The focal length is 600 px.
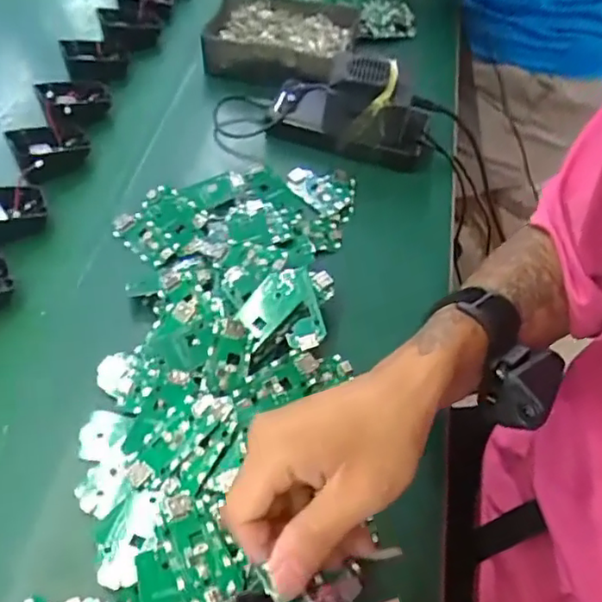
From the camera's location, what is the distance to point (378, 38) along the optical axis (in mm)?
726

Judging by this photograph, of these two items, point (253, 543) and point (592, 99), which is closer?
point (253, 543)

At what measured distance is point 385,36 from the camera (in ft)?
2.405

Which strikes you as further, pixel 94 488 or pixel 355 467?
pixel 94 488

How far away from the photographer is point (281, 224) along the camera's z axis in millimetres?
504

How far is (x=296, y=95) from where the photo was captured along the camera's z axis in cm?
60.3

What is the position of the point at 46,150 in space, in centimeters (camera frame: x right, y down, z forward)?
(-23.8, -14.0, 56.3)

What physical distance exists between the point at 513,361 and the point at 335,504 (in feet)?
0.524

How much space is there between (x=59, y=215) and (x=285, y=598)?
0.387 meters

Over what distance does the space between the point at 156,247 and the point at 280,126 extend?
180 mm

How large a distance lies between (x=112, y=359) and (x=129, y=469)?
0.080 meters

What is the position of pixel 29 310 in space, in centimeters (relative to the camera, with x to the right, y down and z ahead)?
(-21.1, 0.8, 46.9)

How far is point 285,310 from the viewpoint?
1.441 feet

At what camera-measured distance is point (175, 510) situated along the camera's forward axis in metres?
0.362

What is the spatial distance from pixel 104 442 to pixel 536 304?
0.299 metres

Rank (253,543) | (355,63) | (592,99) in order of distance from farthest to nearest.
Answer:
(592,99)
(355,63)
(253,543)

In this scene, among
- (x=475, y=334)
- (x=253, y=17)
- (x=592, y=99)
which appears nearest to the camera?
(x=475, y=334)

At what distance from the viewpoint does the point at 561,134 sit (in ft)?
2.857

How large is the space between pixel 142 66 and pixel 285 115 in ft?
0.727

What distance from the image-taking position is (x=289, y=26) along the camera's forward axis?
2.268 ft

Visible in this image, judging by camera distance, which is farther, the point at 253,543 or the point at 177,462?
the point at 177,462

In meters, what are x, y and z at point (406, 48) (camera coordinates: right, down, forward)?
(0.130, -0.310, 0.743)

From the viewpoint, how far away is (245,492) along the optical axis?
0.281 meters
